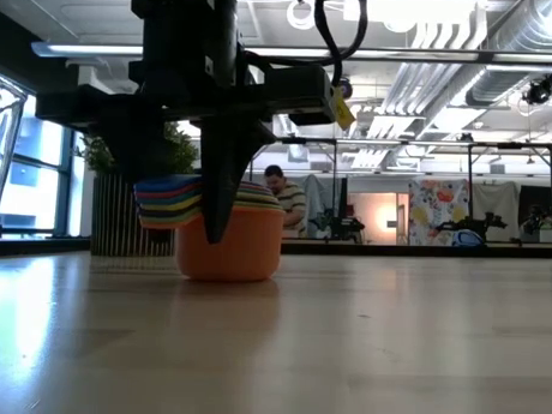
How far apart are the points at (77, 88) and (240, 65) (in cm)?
10.0
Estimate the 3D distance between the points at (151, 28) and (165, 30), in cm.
1.0
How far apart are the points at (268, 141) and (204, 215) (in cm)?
6.4
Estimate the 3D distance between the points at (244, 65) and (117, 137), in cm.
9.6
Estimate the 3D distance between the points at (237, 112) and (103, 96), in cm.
8.3
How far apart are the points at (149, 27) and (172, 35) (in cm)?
1.8
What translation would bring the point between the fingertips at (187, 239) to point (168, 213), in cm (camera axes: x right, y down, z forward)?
-1.5, -1.6, 0.8
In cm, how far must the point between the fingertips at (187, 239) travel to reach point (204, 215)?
2.4
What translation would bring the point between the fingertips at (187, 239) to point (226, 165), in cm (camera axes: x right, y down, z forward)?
2.8, -4.5, -1.6
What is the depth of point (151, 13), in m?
0.230
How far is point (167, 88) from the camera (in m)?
0.254
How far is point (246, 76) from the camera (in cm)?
27.0
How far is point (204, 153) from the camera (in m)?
0.220
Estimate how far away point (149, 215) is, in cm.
23.8
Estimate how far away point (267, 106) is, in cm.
23.5
